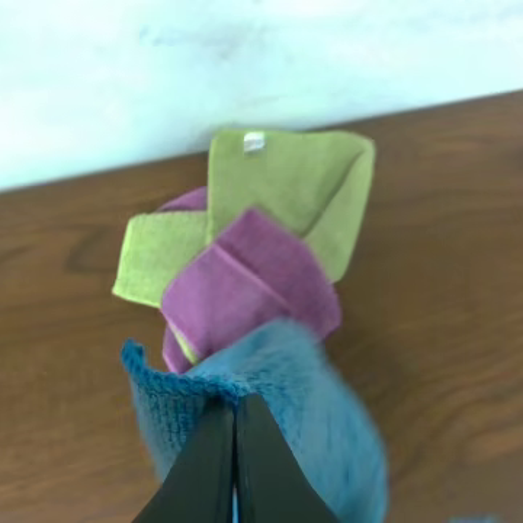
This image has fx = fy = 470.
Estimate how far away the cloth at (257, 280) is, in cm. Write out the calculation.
Actual size ≈ 13.5 cm
Edges: (161, 304), (318, 266)
Size in the image = √((318 − 161)² + (304 − 266)²) = 162 px
Distance from the camera = focal length × actual size / size in the image = 470 × 13.5 / 162 = 39.2 cm
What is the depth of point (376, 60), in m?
0.458
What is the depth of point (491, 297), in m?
0.442
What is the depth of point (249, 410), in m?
0.084
